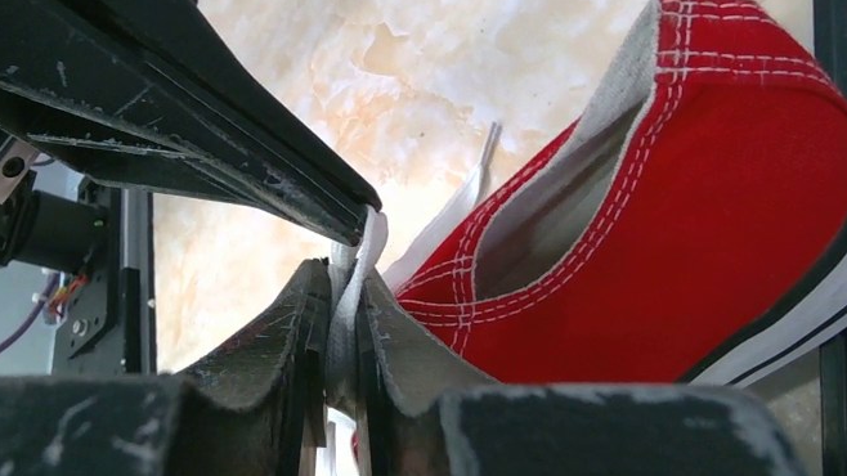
Q1. Estimate the distance between the fingertips and the white shoelace located at (335,470). (Unit: cm) Don't use digits.
A1. Eight centimetres.

Q2. How far apart are the jaw tips and the red canvas shoe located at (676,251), in cm? Don't use digits.
A2. Eight centimetres.

